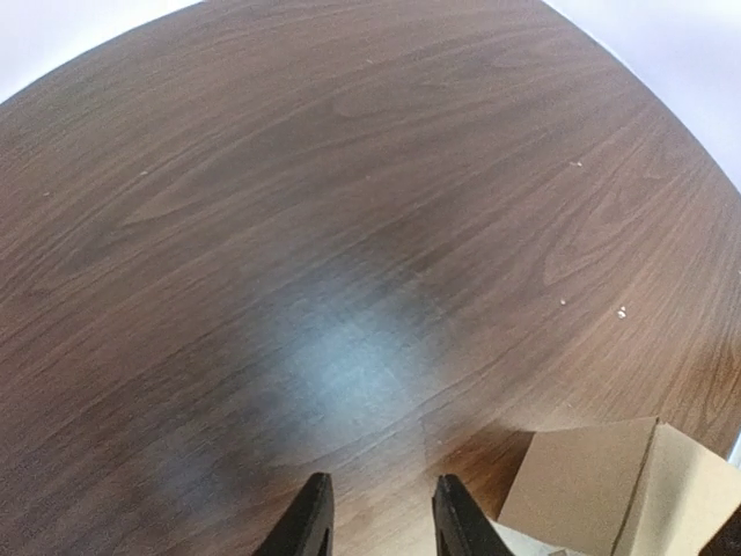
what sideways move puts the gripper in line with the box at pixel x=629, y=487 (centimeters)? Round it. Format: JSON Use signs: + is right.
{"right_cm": 10}

